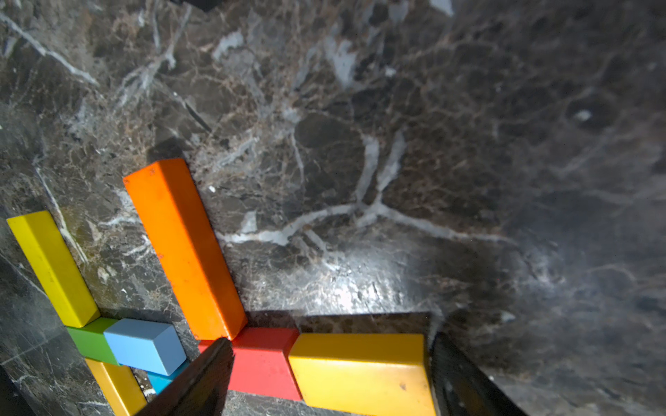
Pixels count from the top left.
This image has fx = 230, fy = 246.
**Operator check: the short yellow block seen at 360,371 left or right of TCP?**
To reach the short yellow block seen at 360,371, the hand has to go right.

